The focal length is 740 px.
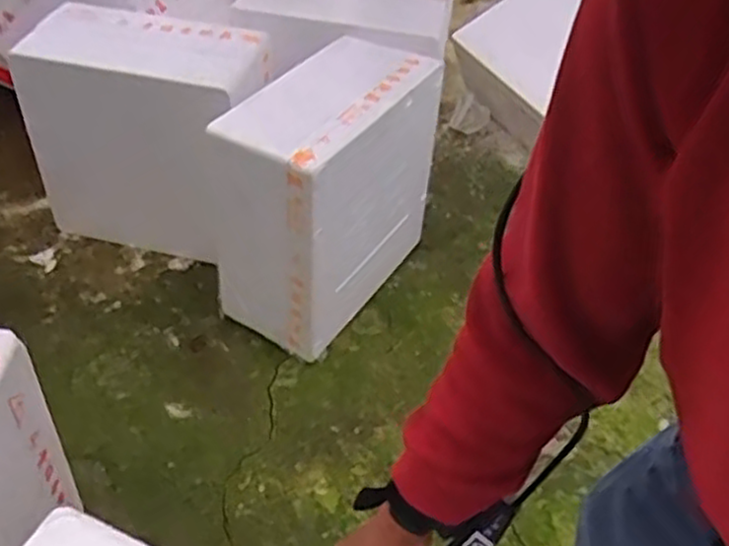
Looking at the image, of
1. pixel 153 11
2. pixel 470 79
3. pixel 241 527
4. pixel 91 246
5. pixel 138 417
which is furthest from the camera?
pixel 470 79

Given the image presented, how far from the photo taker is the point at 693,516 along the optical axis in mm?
492

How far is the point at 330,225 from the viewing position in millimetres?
1338

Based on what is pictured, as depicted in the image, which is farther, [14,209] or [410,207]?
[14,209]

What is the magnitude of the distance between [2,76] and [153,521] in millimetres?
1380

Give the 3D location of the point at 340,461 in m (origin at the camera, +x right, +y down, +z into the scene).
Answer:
(-0.045, 0.352, 1.386)

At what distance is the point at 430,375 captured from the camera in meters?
1.57

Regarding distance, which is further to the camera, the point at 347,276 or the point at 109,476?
the point at 347,276

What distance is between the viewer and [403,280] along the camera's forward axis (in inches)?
69.29

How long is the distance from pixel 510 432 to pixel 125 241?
1433 mm

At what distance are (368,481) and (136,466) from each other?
42.6 centimetres

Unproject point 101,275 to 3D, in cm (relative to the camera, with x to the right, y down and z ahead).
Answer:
(-60.5, 0.6, 168.4)

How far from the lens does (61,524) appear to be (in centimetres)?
74.6

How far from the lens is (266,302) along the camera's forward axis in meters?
1.56

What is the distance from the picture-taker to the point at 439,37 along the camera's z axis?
1659 mm

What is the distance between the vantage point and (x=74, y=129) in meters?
1.51

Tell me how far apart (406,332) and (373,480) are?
0.37 meters

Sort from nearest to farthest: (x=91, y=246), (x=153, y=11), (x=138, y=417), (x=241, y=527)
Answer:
(x=241, y=527)
(x=138, y=417)
(x=153, y=11)
(x=91, y=246)

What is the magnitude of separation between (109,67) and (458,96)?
1087 millimetres

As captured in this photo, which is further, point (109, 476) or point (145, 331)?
point (145, 331)

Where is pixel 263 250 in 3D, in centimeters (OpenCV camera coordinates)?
(-20.2, -4.5, 148.6)

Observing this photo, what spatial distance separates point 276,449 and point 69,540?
66.9 centimetres

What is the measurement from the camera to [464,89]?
217.9 centimetres
